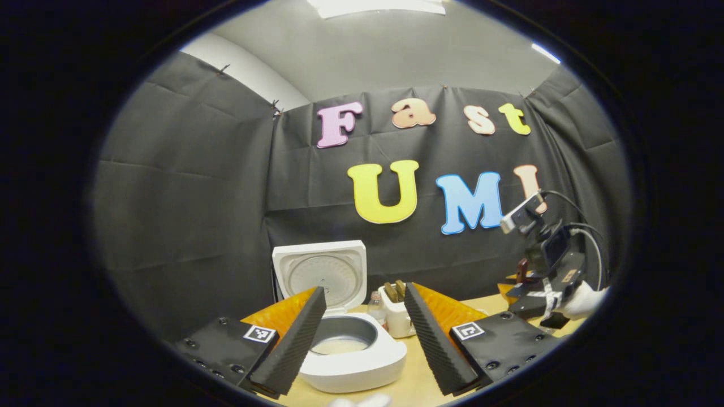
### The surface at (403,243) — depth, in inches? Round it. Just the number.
33

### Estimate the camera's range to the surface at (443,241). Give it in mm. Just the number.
805

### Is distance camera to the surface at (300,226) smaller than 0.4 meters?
no

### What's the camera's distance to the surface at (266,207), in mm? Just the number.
1009

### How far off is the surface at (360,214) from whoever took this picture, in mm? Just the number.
898

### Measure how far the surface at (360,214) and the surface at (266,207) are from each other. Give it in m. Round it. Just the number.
0.60

